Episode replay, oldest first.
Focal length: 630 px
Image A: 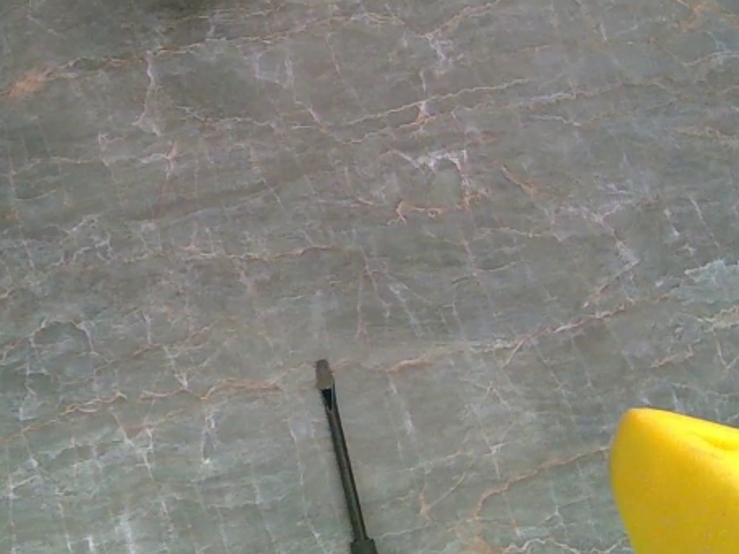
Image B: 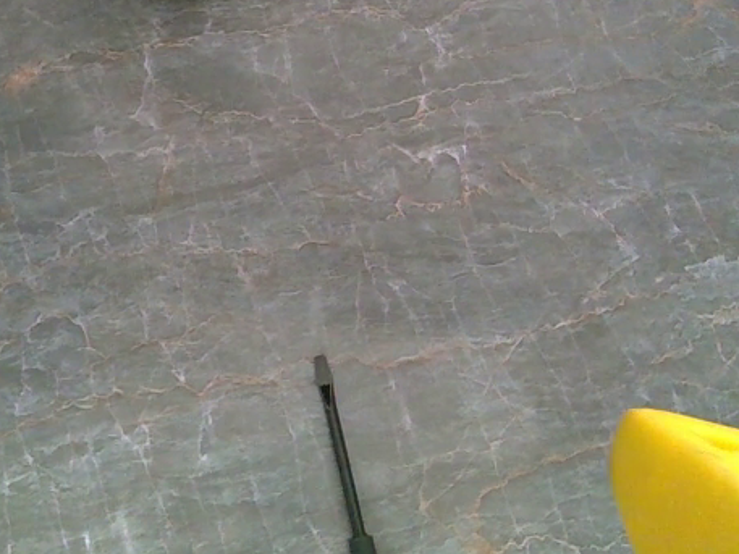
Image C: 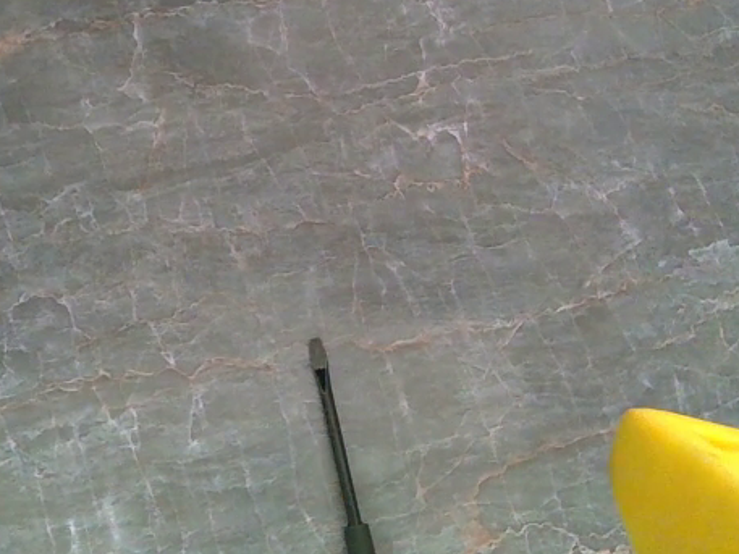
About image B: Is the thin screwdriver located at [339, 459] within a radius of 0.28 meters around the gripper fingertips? yes
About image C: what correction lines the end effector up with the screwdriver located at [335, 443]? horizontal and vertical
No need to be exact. right 0.01 meters, down 0.11 meters
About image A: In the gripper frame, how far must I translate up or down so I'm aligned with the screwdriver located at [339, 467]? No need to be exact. down 0.12 meters
